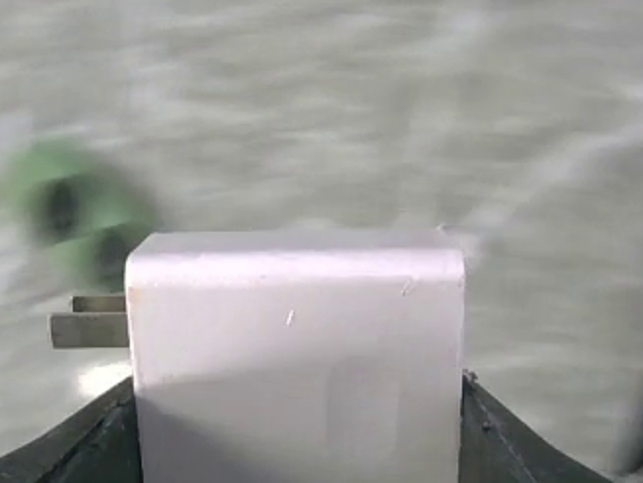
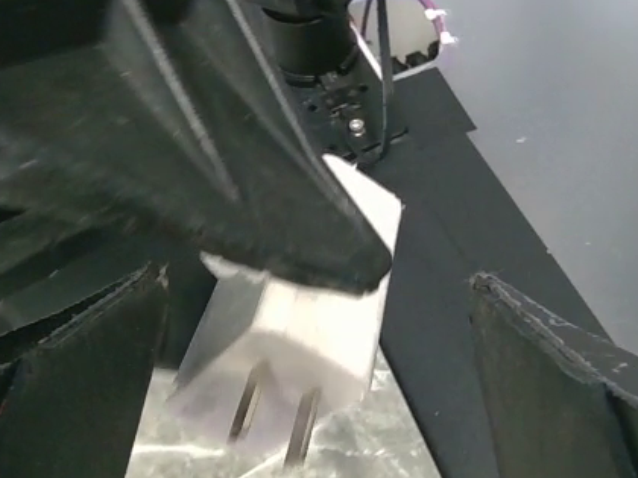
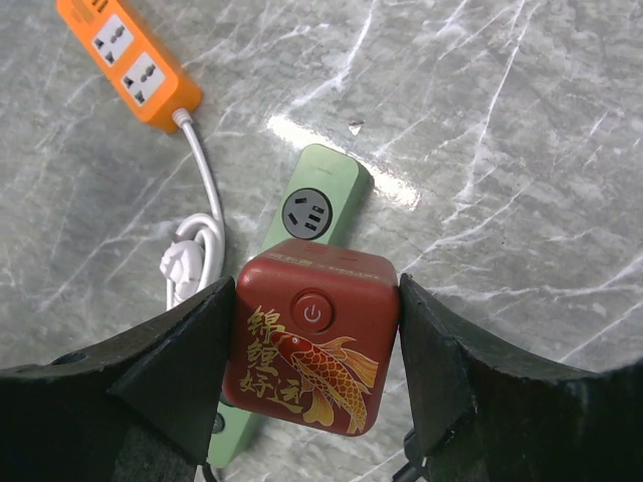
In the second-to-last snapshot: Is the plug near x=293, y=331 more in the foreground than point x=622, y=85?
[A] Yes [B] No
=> A
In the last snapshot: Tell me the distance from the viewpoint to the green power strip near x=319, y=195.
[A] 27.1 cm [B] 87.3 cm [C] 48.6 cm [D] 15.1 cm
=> A
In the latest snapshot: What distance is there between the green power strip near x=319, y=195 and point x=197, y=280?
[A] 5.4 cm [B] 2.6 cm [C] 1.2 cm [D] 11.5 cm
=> D
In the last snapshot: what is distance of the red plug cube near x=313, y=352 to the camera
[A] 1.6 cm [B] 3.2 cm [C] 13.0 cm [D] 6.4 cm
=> C
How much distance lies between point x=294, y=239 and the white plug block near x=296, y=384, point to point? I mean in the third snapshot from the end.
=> 2.5 cm
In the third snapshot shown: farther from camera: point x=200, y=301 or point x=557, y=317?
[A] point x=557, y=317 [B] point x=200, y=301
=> A
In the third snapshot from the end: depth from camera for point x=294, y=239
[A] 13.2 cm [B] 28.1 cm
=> A
